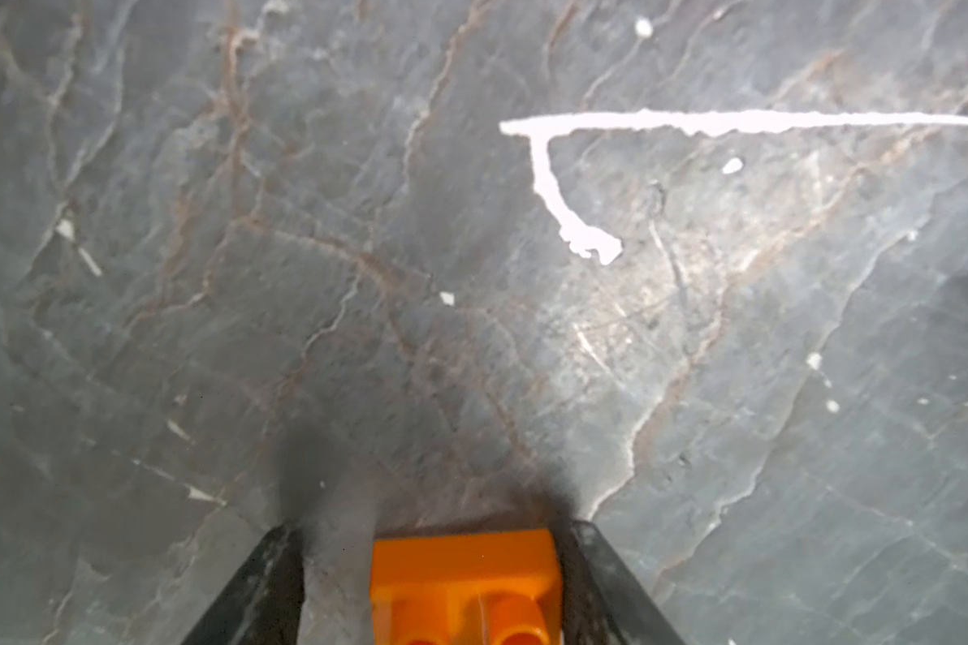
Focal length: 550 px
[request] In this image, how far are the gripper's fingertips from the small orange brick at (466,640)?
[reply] Roughly 12 mm.
